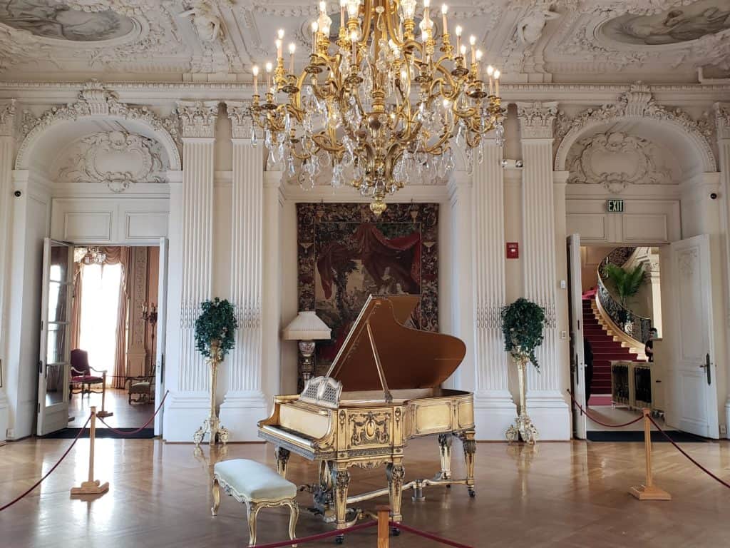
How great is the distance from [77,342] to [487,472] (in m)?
12.0

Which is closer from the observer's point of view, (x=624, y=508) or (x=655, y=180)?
(x=624, y=508)

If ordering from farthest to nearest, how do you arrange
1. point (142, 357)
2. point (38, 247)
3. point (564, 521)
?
point (142, 357) > point (38, 247) > point (564, 521)

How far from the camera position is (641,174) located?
27.6 feet

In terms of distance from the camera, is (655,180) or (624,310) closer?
(655,180)

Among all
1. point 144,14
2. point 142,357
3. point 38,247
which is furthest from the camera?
point 142,357

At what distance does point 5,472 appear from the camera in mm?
5770

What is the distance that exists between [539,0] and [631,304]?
1107 centimetres

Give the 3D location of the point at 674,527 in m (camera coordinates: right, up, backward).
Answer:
(2.14, -1.75, -4.15)

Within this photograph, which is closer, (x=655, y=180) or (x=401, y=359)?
(x=401, y=359)

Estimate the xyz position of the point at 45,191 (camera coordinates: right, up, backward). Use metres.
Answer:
(-4.35, 1.12, -8.18)

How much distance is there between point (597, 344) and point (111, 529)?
39.6 feet

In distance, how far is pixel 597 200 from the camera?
838 centimetres

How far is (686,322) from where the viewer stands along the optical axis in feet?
26.8

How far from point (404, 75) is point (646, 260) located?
12.9 meters

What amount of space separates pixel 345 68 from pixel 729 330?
20.1ft

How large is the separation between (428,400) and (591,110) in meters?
5.22

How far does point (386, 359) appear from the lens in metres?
4.71

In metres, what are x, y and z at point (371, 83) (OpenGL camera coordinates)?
(0.05, 1.54, -4.86)

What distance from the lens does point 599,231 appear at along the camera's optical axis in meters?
8.34

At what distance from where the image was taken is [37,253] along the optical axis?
799 cm

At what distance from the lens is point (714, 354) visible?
25.1 feet

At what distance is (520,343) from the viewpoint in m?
7.25
